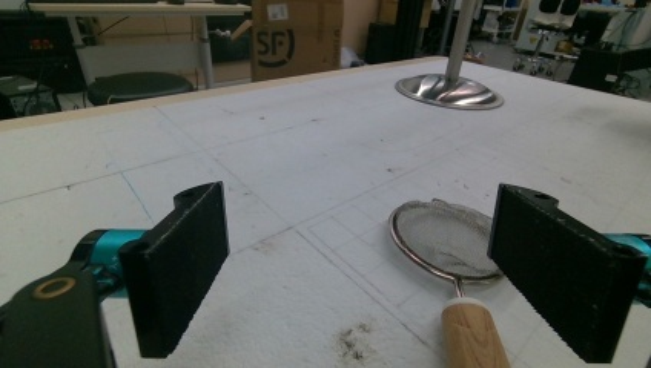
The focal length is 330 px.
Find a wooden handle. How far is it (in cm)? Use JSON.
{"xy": [473, 342], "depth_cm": 12.7}
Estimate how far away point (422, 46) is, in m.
3.607
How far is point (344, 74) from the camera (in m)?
0.535
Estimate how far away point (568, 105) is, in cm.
46.2
